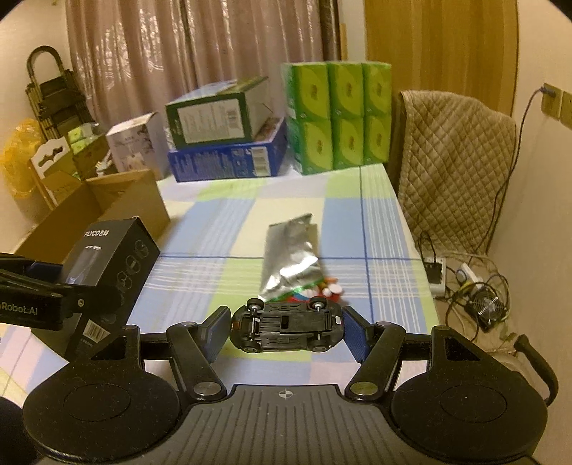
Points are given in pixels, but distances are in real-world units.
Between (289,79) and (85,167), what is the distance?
117.4 centimetres

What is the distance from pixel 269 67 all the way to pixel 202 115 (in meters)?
1.052

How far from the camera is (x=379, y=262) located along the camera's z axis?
39.7cm

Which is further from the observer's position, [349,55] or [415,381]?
[349,55]

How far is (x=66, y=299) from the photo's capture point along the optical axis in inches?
4.45

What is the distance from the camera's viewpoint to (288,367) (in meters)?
0.288

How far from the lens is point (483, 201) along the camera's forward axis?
2.230 feet

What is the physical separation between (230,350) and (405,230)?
352 millimetres

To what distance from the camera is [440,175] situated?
66.5 cm

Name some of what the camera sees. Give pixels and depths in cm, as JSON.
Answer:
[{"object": "black toy car", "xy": [286, 327], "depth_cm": 12.9}, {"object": "fan", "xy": [482, 304], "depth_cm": 61.0}]

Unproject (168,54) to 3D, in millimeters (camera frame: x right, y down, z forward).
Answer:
(-719, -1198, 1217)

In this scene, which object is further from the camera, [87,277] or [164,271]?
[164,271]

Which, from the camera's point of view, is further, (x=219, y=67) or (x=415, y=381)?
(x=219, y=67)

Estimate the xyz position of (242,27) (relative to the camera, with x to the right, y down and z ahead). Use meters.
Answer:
(-0.240, -1.239, 1.111)

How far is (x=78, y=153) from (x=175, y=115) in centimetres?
90.2

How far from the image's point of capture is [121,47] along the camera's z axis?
1.129 metres

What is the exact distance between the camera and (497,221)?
71.0 cm

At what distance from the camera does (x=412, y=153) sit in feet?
2.121
